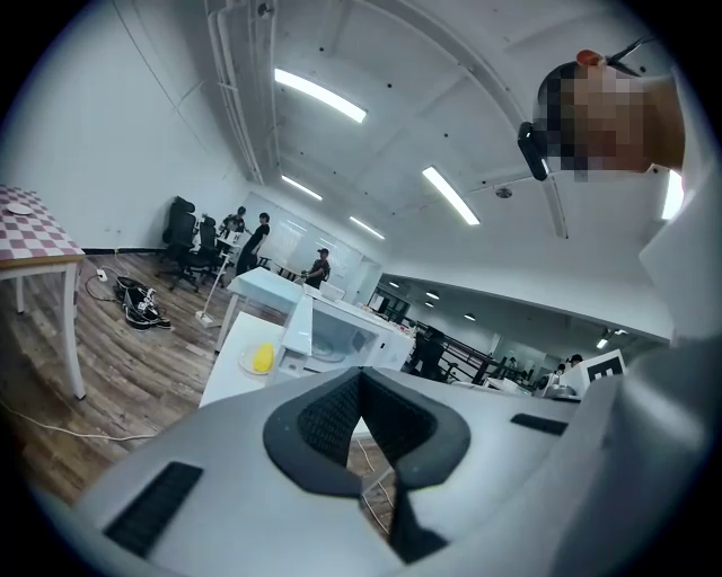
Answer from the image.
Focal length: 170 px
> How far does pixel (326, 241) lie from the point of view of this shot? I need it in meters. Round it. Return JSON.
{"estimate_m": 5.6}
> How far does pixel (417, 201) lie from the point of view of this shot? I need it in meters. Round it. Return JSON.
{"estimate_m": 4.0}
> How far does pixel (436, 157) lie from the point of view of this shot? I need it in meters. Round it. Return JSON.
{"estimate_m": 2.4}
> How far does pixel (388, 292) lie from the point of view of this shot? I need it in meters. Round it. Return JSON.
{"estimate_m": 6.0}
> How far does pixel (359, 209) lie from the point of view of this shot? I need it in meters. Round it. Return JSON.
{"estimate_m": 5.5}
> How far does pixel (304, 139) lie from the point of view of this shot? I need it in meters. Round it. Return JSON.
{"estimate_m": 3.3}
